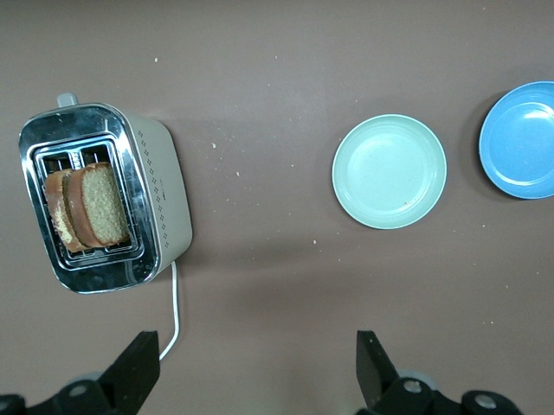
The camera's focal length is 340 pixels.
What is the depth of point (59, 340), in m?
0.663
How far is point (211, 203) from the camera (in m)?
0.618
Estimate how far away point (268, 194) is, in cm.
61.4
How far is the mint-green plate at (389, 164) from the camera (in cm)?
58.1
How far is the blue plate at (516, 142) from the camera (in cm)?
58.2
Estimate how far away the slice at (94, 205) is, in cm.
42.4
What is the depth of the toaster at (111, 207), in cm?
44.3
